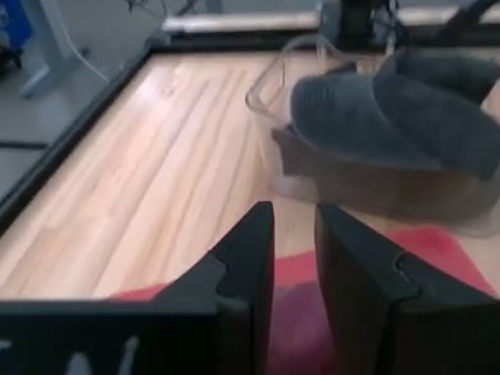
camera depth of the grey hat located at (x=399, y=118): 33.6 centimeters
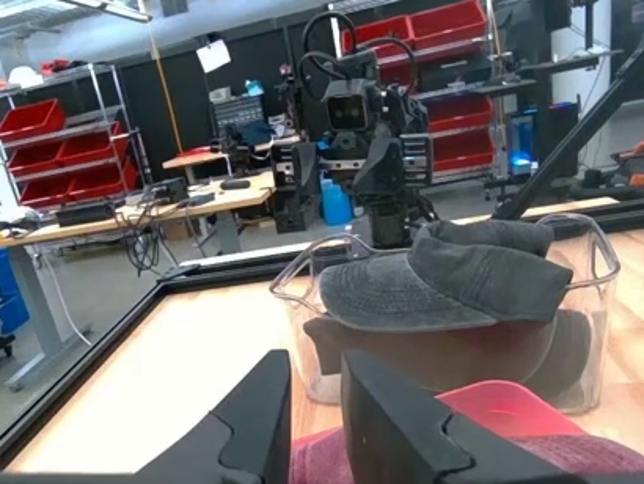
camera depth of the dark grey cap located at (x=446, y=285): 36.9 centimeters
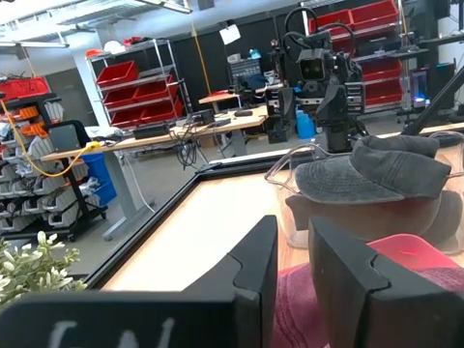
camera depth of the dark grey fabric cap located at (x=373, y=175): 36.9 centimeters
